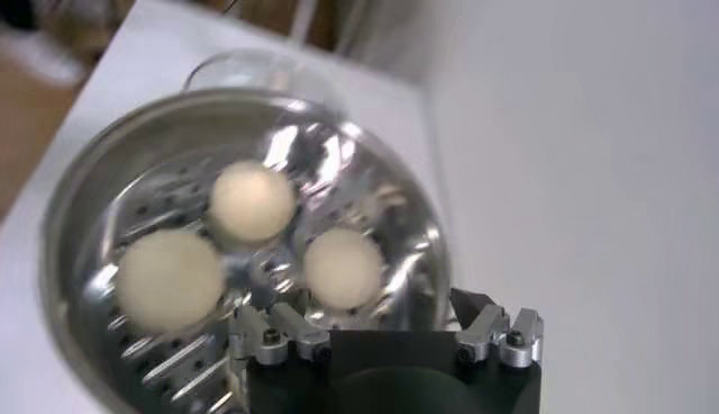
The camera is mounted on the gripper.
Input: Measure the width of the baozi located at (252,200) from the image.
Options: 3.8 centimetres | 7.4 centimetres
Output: 7.4 centimetres
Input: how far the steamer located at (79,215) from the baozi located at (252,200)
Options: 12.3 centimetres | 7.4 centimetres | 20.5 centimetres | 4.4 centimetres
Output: 12.3 centimetres
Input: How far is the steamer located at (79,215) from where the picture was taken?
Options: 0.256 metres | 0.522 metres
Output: 0.256 metres
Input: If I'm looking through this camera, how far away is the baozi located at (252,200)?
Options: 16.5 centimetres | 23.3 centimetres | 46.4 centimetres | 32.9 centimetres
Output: 32.9 centimetres
